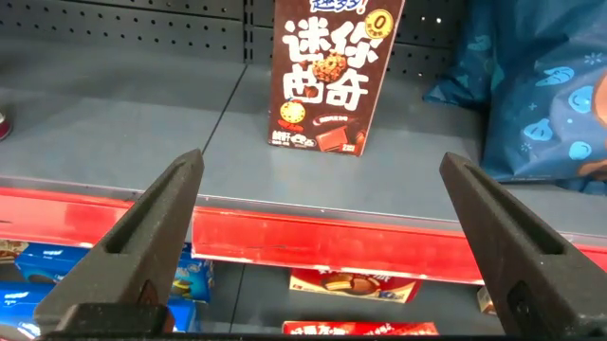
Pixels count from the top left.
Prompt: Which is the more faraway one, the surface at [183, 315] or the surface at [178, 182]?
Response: the surface at [183, 315]

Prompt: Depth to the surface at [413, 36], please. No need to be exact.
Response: 404 millimeters

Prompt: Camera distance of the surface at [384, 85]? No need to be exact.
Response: 412 millimeters

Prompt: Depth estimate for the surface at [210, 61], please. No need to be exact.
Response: 422 millimeters

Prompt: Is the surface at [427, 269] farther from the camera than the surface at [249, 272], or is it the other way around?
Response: the surface at [249, 272]

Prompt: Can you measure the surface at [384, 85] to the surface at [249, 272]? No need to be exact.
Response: 420 millimeters

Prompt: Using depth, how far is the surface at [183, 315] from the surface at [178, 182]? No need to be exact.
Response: 400 millimeters

